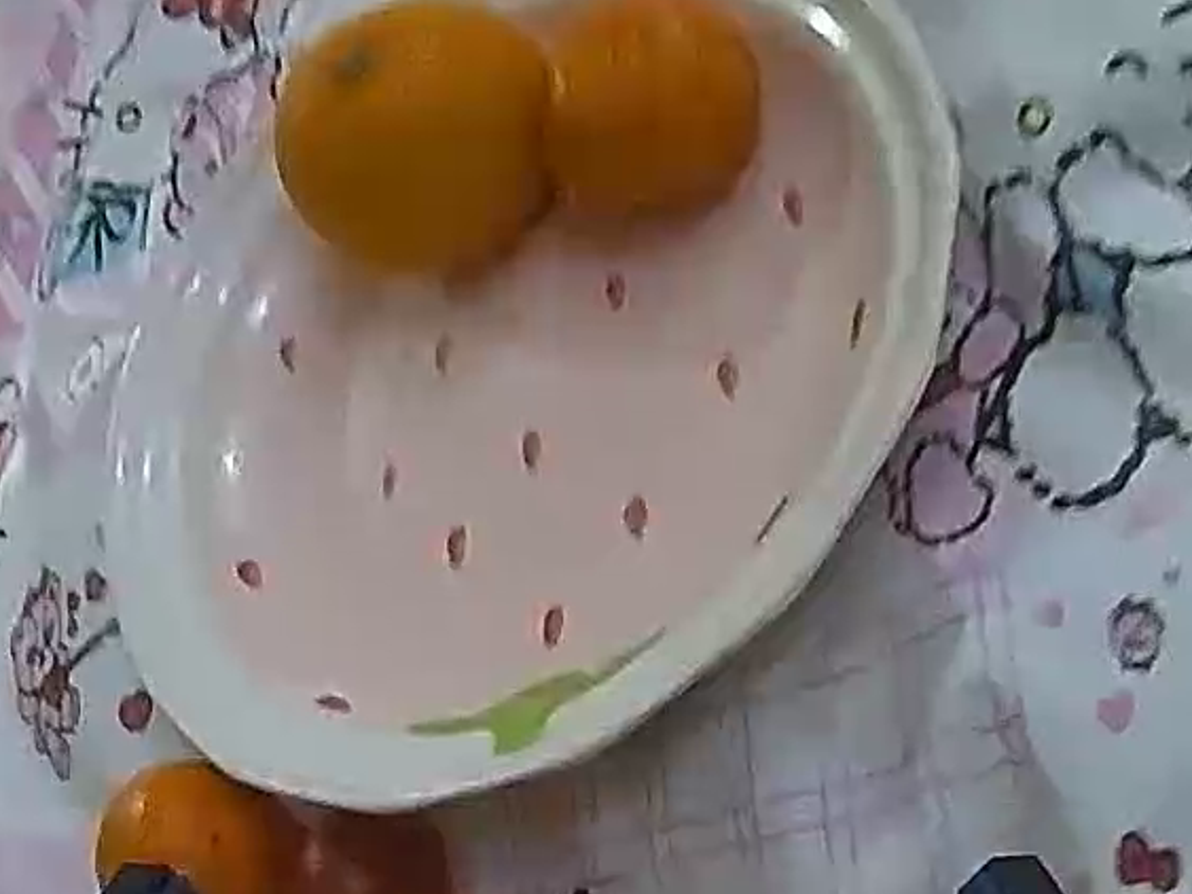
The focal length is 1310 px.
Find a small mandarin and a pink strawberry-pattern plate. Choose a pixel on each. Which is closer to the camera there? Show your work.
Small mandarin: at (655, 98), depth ≈ 23.7 cm
Pink strawberry-pattern plate: at (422, 532), depth ≈ 26.8 cm
Depths: 23.7 < 26.8
Closer to the camera: small mandarin
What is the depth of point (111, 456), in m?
0.292
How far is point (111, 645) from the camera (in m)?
0.297
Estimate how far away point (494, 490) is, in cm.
26.2
